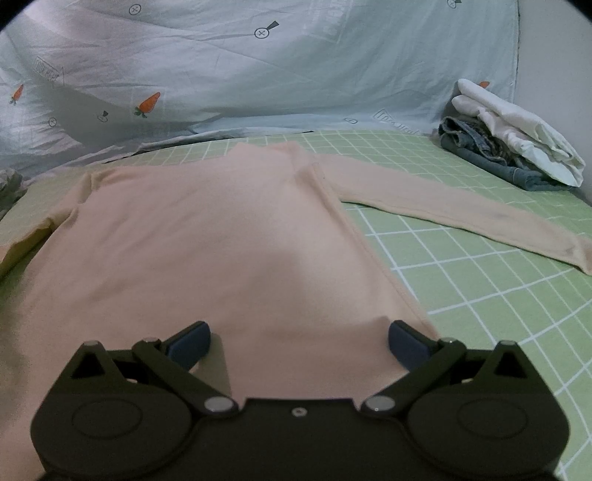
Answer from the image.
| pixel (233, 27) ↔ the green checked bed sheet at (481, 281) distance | 58.3 centimeters |
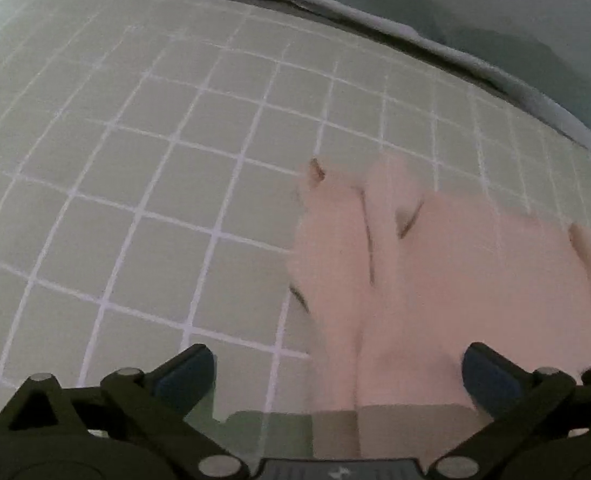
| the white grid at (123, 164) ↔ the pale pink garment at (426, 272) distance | 14.8 centimeters |
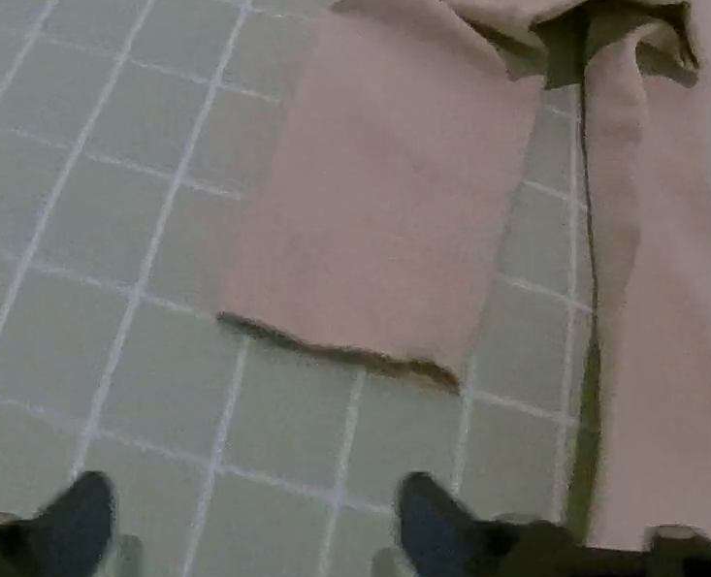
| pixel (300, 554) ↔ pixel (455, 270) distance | 11.4 centimeters |
